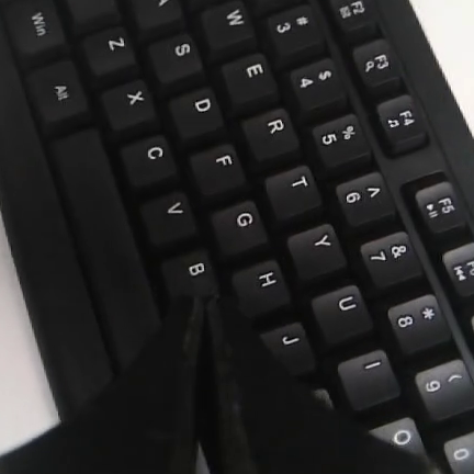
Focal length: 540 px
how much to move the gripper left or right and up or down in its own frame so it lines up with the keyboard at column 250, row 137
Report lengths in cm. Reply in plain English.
Move the gripper 1.5 cm right and 3.8 cm up.
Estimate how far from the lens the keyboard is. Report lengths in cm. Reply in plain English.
Somewhere near 16.5 cm.
